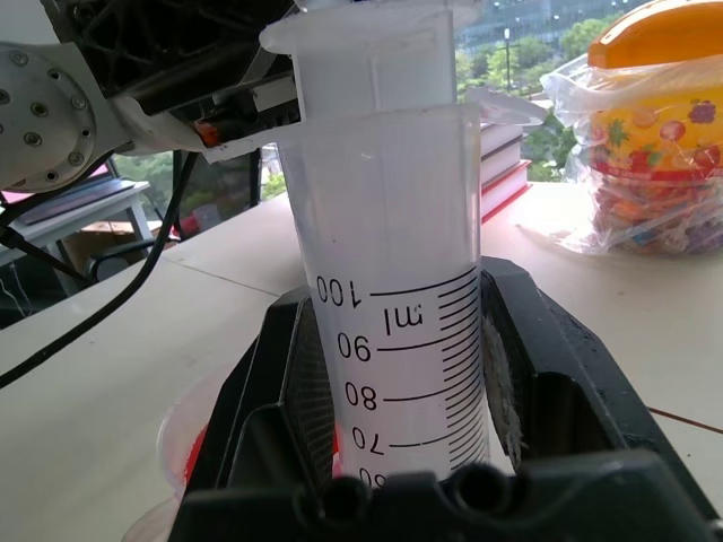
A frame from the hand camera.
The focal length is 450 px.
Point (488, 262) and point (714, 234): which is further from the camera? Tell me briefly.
I'd go with point (714, 234).
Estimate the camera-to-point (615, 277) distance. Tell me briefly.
Depth: 40 centimetres.
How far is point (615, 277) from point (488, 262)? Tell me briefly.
Just about 38 centimetres.
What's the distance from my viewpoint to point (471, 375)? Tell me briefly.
Somewhere near 8 centimetres.
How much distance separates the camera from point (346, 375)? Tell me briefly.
8 centimetres from the camera.
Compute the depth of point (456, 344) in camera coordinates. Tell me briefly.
Looks like 8 centimetres.
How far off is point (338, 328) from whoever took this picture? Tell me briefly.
About 8 centimetres.
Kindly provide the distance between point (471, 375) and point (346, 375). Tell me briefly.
Looks like 2 centimetres.
